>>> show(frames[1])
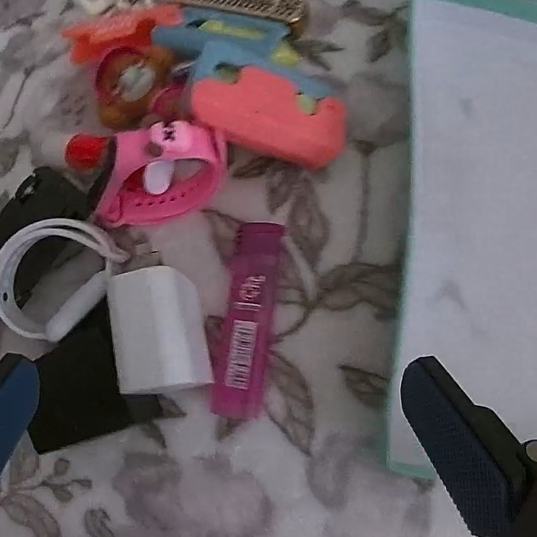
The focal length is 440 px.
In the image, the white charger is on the left.
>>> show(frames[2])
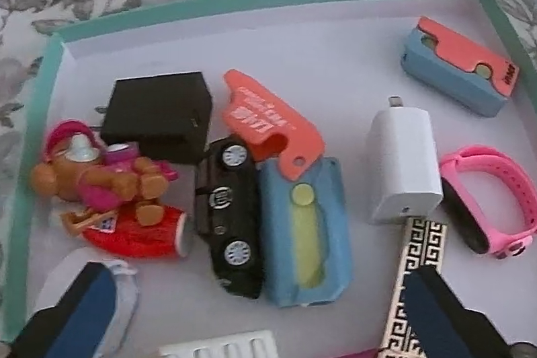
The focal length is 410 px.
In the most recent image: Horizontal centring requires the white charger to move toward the left.
